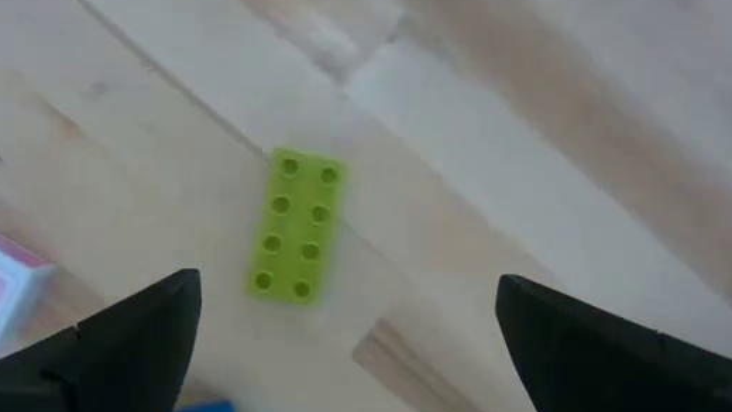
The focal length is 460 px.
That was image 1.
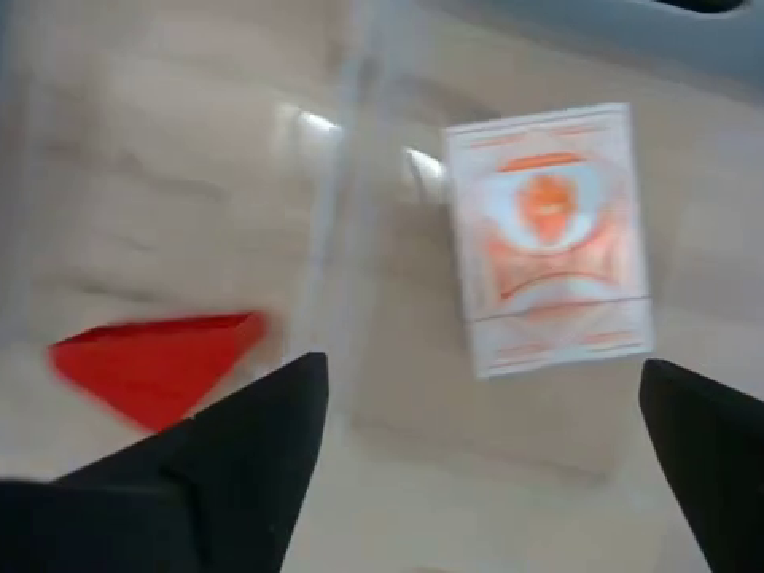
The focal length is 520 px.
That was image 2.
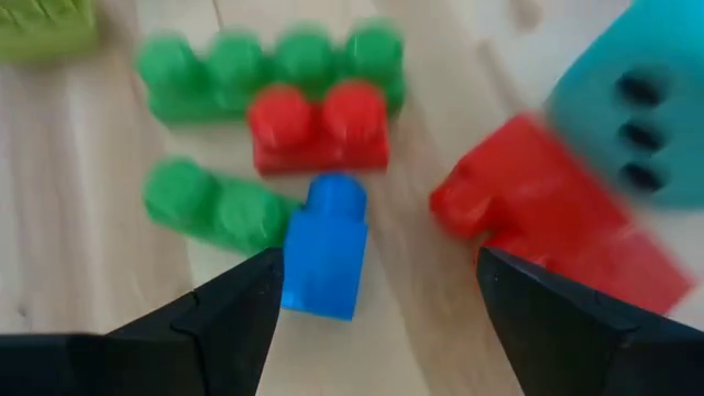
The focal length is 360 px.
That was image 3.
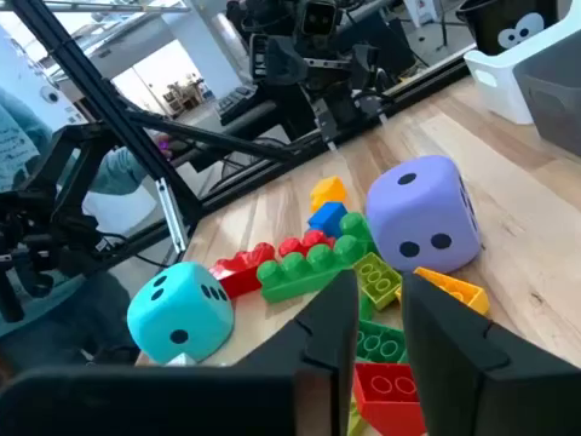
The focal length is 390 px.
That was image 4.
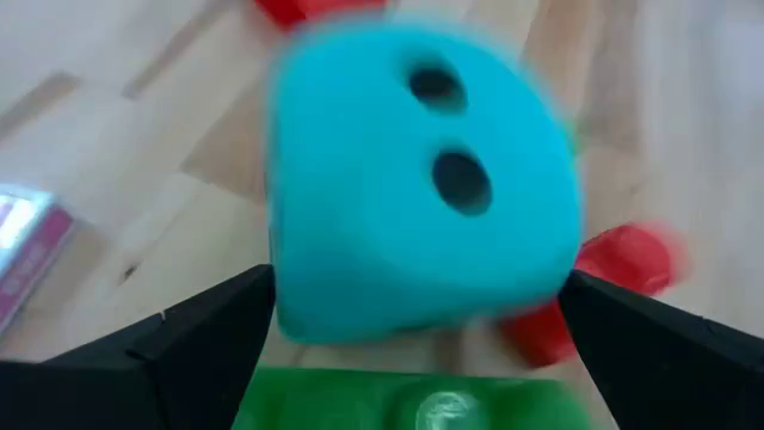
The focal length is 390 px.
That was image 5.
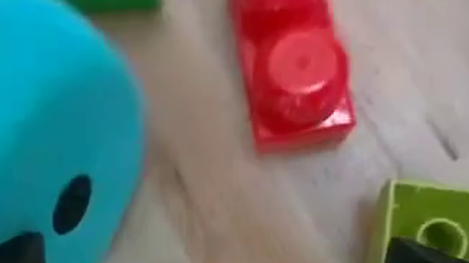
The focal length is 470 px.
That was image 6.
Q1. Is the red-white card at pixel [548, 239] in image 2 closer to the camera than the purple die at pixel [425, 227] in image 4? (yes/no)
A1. Yes

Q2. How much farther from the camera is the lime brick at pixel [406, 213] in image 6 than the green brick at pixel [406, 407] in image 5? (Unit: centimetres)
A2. 3.0 cm

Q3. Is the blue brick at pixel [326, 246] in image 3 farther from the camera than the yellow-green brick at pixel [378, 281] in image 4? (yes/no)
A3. No

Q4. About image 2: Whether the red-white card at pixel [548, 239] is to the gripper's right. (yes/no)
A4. Yes

